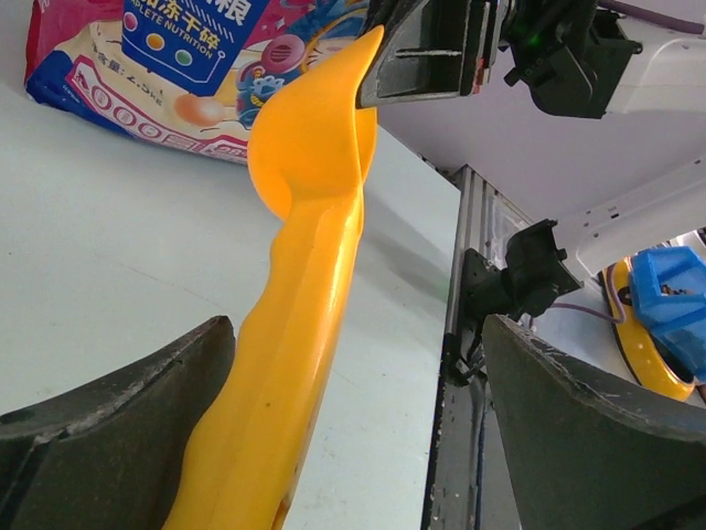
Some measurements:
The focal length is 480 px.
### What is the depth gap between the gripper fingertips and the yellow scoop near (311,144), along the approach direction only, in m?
The yellow scoop near (311,144): 0.051 meters.

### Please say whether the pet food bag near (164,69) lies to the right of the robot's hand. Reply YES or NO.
NO

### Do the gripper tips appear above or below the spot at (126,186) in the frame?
In the frame, the gripper tips are below the spot at (126,186).

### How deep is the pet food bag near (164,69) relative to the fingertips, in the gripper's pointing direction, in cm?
The pet food bag near (164,69): 24.6 centimeters.

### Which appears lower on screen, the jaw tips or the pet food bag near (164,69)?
The jaw tips are lower in the picture.

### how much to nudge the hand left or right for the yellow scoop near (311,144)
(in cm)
Best guess: 1.5 centimeters left.

